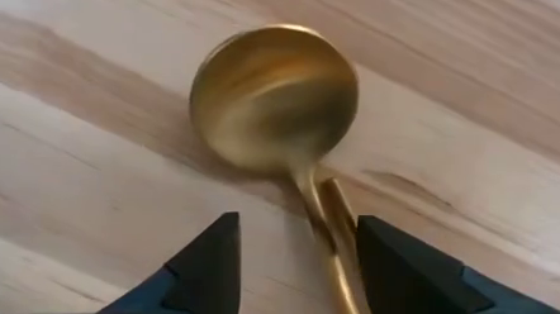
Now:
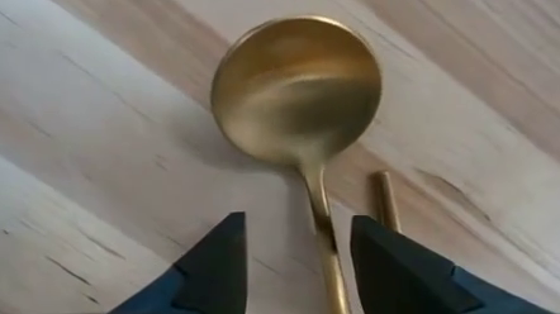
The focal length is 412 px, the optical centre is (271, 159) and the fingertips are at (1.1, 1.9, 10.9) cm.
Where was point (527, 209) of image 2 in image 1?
[489, 190]
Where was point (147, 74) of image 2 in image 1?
[87, 127]
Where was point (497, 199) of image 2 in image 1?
[455, 185]
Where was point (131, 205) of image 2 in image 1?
[103, 252]
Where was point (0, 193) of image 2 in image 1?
out of view
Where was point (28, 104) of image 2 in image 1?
out of view
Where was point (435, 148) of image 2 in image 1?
[382, 148]
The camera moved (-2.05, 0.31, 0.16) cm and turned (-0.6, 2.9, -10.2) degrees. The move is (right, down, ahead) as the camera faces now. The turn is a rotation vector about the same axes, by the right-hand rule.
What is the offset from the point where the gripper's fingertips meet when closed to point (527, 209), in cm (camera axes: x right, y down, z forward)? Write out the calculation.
Same point in image 1: (489, 190)
Lens distortion: small
Without the rotation = (489, 190) rotated by (0.6, -2.9, 10.2) degrees = (455, 220)
Shift in x = 455 - 527 = -72 px
Pixels from centre = 455 - 271 = 184 px
Depth = (focal length · move right - pixels from centre · move ahead) / shift = (412 · (-2.05) - 184 · 0.16) / (-72) = (-844.6 - 29.44) / (-72) = -874.04 / (-72) = 12.1 cm
Right of the camera = (x - centre x) · depth / focal length = (527 - 271) · 12.1 / 412 = 7.5 cm
Down from the camera = (y - centre y) · depth / focal length = (209 - 159) · 12.1 / 412 = 1.5 cm
Offset = (right, down, depth) - fingertips = (7.5, 1.5, 12.1) - (1.1, 1.9, 10.9) = (6.4, -0.4, 1.2) cm
Between the fingers? no
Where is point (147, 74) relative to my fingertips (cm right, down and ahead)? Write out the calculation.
Same point in image 1: (87, 127)
Lens distortion: small
Without the rotation = (87, 127) rotated by (0.6, -2.9, 10.2) degrees = (71, 87)
Shift in x = 71 - 147 = -76 px
Pixels from centre = 71 - 271 = -200 px
Depth = (focal length · move right - pixels from centre · move ahead) / shift = (412 · (-2.05) - (-200) · 0.16) / (-76) = (-844.6 - (-32)) / (-76) = -812.6 / (-76) = 10.7 cm
Right of the camera = (x - centre x) · depth / focal length = (147 - 271) · 10.7 / 412 = -3.2 cm
Down from the camera = (y - centre y) · depth / focal length = (74 - 159) · 10.7 / 412 = -2.2 cm
Offset = (right, down, depth) - fingertips = (-3.2, -2.2, 10.7) - (1.1, 1.9, 10.9) = (-4.3, -4.1, -0.2) cm
Between the fingers? no
